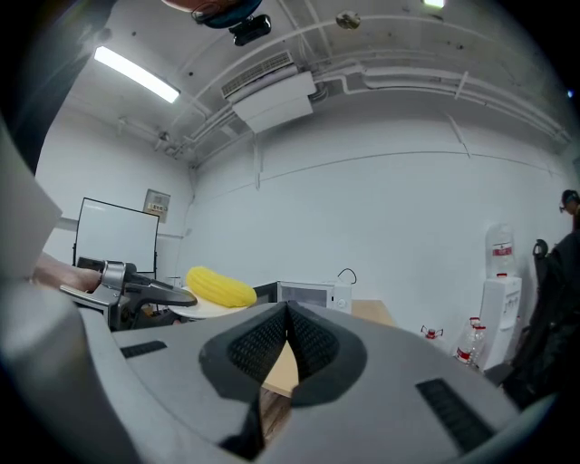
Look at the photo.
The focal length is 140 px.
Report the depth value at the spot at x=263, y=150.
Answer: 1.71 m.
Depth reading at the corn @ x=220, y=287?
Answer: 0.21 m.
closer one? the spot at x=317, y=265 / the microwave @ x=307, y=293
Answer: The microwave @ x=307, y=293.
which of the spot at x=180, y=209 and the spot at x=281, y=177 does the camera see from farther away
Answer: The spot at x=180, y=209.
quick check: the spot at x=369, y=305 or the spot at x=357, y=181 closer to cam?
Answer: The spot at x=369, y=305.
Estimate how far from the lens the spot at x=300, y=217 is.
Answer: 1.34 m.
